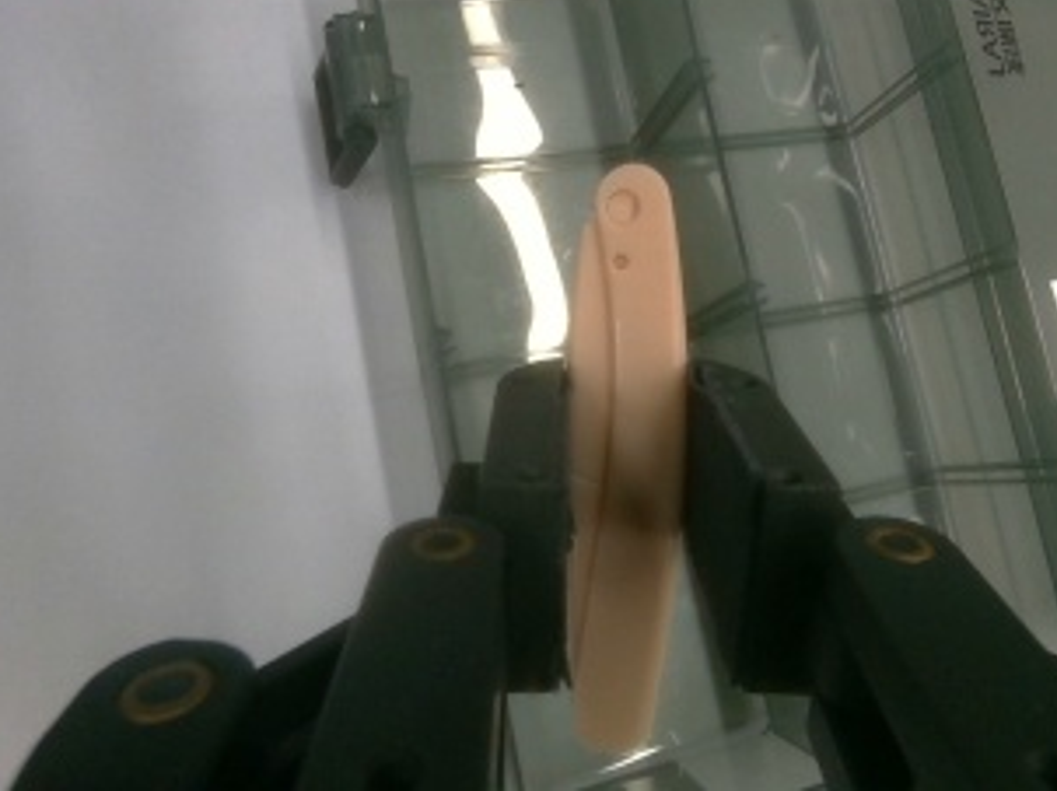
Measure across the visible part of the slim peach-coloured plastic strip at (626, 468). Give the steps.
Physical size: about 6.9 cm
Endpoints: (626, 166), (626, 747)
Size in pixels = 747 - 166 = 581 px
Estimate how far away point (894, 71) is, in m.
0.19
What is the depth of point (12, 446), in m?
0.15
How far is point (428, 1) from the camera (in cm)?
18.6
